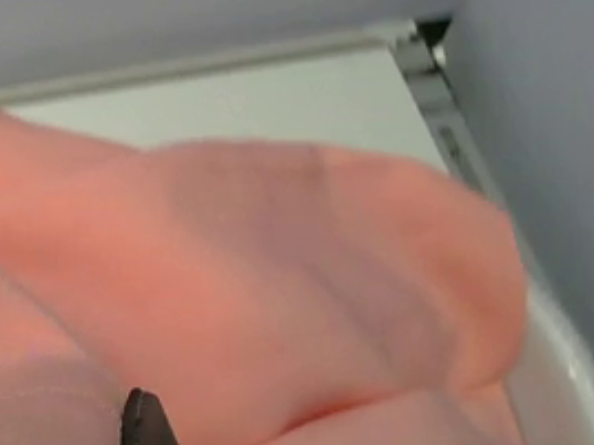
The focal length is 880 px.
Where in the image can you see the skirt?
(107, 432)

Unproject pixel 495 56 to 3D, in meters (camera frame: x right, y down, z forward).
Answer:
(0.116, -0.098, 0.564)

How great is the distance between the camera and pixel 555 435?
0.301 metres

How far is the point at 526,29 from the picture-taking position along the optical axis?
1.754ft

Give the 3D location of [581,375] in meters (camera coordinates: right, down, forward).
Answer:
(0.091, 0.050, 0.297)

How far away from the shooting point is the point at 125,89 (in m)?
0.523

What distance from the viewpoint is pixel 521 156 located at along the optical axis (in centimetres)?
55.1

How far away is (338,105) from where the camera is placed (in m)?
0.541

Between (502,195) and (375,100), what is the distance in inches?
3.77

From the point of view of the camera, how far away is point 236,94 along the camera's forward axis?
0.534m

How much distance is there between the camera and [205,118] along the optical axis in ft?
1.705

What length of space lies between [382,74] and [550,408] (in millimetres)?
303

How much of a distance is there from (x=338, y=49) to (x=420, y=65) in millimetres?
56

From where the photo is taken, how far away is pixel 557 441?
30.1 cm
